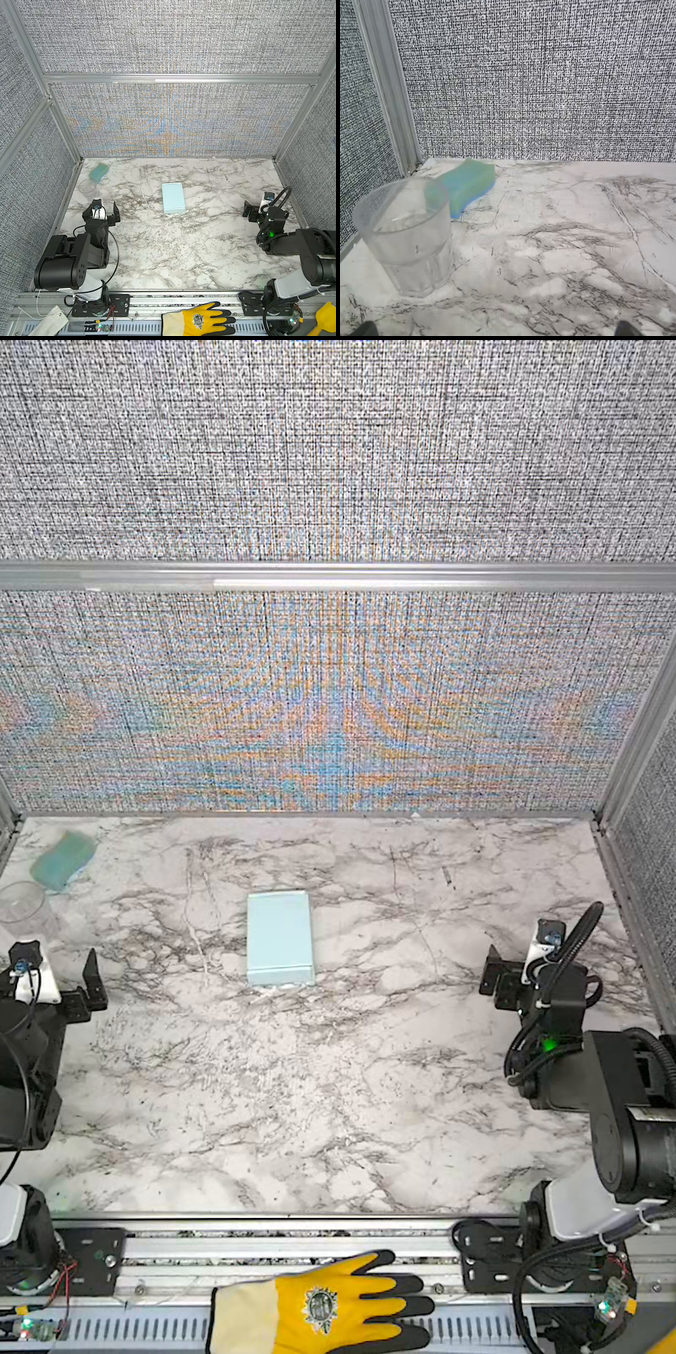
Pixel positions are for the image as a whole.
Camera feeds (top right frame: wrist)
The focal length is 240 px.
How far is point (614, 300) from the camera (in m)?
0.230
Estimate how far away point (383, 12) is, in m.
0.418
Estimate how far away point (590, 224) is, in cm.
31.8
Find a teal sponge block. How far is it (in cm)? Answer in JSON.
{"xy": [466, 183], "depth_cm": 35.6}
